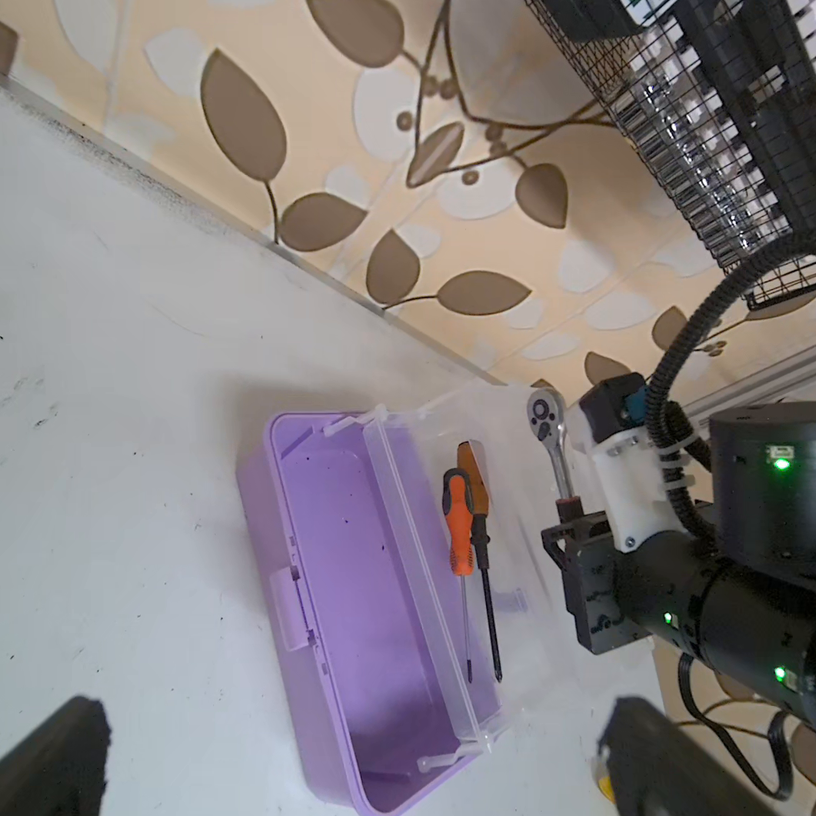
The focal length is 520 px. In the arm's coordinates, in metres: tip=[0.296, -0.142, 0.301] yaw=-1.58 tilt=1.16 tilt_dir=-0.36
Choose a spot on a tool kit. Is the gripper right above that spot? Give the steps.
Tool kit: at (343, 597)
Going straight down, the gripper lands at: (32, 777)
Offset right in the image ≈ 0.203 m
Offset up in the image ≈ 0.125 m
Image right, in the arm's axes = (cos(yaw), sin(yaw)) = (cos(-1.58), sin(-1.58)) = (-0.009, -1.000)
Image up, in the arm's axes = (-sin(yaw), cos(yaw)) = (1.000, -0.009)
Move = offset right × image right + offset up × image up = 0.203 × (-0.009, -1.000) + 0.125 × (1.000, -0.009) = (0.123, -0.204) m
Target = tip + move = (0.296, -0.142) + (0.123, -0.204) = (0.419, -0.346) m
Distance to move = √(0.123² + (-0.204)²) = 0.238 m
Lined up (within 0.02 m)? 0.238 ≥ 0.02, so no
